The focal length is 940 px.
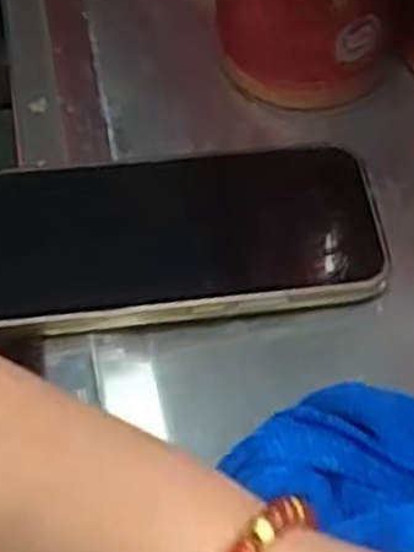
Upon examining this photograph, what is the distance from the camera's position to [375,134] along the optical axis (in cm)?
42.7

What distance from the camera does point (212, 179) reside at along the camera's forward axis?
1.334 feet

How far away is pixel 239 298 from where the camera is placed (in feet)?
1.170

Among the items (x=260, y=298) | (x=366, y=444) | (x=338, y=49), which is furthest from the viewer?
(x=338, y=49)

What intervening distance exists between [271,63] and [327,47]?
26 millimetres

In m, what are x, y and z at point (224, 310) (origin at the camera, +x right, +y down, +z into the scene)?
(0.007, 0.013, 0.359)

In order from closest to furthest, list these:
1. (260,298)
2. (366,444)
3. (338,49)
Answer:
(366,444) < (260,298) < (338,49)

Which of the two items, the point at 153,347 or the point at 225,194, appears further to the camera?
the point at 225,194

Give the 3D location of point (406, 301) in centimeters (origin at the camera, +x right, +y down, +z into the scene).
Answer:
(8.0, 1.0, 37.5)

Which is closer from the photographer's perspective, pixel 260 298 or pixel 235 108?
pixel 260 298

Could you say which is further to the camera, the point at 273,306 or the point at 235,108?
the point at 235,108

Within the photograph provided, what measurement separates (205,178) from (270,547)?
23.9 centimetres

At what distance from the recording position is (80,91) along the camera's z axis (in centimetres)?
44.3

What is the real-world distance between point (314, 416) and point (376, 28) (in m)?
0.182

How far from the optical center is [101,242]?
1.364 ft

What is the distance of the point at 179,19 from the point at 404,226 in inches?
7.08

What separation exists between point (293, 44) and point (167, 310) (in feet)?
0.439

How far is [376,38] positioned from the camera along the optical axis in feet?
1.335

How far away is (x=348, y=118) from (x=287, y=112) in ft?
0.096

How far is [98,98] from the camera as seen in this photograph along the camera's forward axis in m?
0.442

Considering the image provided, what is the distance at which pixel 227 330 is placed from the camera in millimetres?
368

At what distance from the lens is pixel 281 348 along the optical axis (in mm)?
376

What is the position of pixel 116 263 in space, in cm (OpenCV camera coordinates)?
(-3.9, -0.6, 42.3)
